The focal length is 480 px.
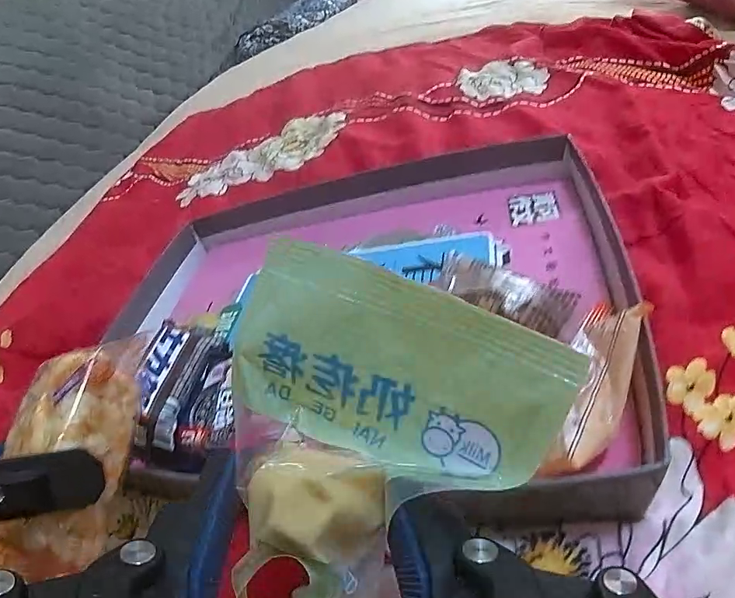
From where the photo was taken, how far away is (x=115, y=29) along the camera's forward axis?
0.866 m

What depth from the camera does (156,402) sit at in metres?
0.196

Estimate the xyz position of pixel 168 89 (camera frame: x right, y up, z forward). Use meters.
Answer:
(-0.457, 0.511, 0.988)

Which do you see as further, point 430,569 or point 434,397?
point 434,397

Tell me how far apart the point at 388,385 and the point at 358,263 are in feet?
0.088

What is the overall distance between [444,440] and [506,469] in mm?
14

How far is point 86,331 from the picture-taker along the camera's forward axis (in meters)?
0.348

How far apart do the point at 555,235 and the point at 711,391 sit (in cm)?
12.6

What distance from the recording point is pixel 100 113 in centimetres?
81.9

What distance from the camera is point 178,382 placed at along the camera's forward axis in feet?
0.681

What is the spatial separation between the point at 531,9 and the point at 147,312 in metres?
0.712

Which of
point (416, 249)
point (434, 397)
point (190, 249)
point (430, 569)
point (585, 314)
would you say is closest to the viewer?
point (430, 569)

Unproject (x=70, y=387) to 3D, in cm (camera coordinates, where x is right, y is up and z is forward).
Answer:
(-10.2, -2.9, 14.0)

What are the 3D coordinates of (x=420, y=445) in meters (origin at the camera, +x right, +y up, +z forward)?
(0.011, -0.030, 0.096)

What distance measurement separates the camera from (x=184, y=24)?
3.483 ft

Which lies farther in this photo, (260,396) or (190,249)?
(190,249)

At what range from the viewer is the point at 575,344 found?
0.163 meters

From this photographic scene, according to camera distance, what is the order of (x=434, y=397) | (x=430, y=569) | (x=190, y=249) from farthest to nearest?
(x=190, y=249)
(x=434, y=397)
(x=430, y=569)

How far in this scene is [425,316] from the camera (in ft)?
0.318

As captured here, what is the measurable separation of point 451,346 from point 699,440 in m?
0.126

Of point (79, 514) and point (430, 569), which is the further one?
point (79, 514)

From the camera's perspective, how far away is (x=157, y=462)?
0.191 m

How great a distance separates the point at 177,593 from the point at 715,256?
9.89 inches
